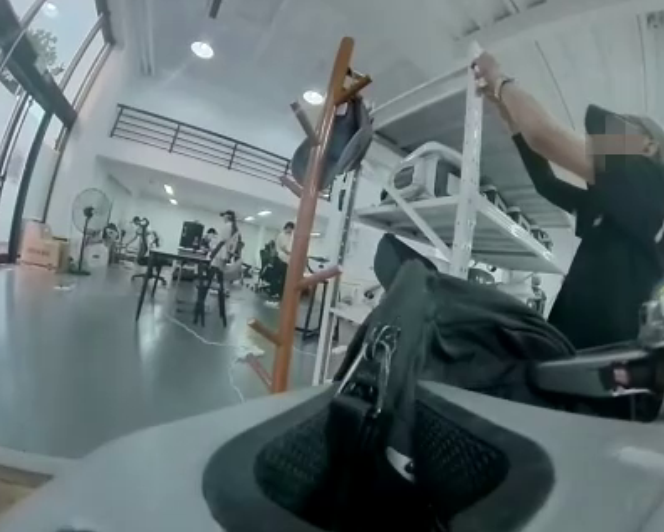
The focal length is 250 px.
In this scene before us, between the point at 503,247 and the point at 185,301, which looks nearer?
the point at 503,247

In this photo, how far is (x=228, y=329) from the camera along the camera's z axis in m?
2.764

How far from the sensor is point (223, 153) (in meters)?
5.516

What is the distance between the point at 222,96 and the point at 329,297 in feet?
20.845

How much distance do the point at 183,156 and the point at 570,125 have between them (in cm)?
662.5

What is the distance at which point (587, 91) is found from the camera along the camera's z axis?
45.87 inches

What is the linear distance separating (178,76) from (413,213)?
6794 mm

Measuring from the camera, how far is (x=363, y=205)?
1.163 meters

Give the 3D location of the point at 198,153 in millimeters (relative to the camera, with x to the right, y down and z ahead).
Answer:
(-3057, -2482, 5251)

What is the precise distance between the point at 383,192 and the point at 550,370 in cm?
93.4

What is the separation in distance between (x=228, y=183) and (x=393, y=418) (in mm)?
6332

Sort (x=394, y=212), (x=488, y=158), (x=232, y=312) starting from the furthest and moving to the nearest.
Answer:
(x=232, y=312)
(x=488, y=158)
(x=394, y=212)

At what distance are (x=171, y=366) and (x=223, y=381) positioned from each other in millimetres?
453

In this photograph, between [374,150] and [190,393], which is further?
[190,393]

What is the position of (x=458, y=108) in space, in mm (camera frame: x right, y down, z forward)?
(458, -599, 780)

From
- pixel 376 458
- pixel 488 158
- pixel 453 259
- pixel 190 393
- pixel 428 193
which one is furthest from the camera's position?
pixel 190 393

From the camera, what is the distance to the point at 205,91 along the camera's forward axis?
497.6cm

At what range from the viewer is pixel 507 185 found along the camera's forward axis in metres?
1.246

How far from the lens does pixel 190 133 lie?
16.514 feet

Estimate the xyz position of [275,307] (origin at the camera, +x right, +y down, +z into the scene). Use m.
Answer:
(-0.928, 0.686, 4.167)

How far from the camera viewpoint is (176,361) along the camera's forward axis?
1835 millimetres

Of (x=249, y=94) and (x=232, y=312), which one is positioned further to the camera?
(x=249, y=94)

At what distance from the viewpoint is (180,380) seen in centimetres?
159.9
